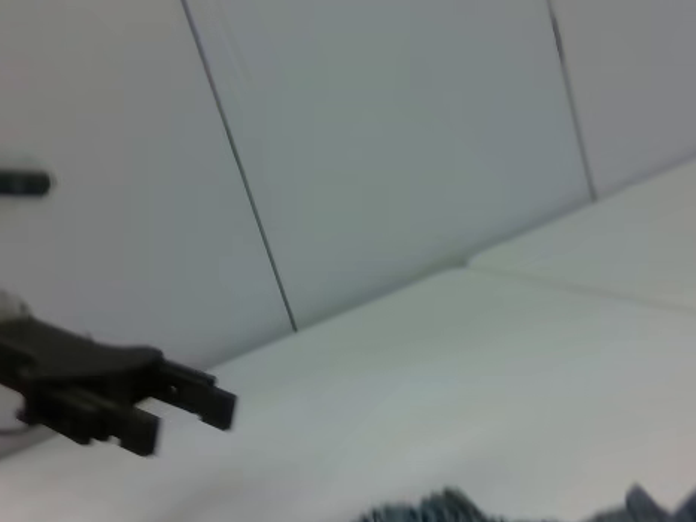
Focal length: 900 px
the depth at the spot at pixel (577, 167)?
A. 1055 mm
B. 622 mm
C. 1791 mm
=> A.
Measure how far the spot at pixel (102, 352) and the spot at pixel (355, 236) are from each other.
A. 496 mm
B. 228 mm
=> A.
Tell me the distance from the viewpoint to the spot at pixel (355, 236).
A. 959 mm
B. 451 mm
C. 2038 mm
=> A.
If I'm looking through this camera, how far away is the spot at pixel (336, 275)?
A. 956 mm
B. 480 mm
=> A.
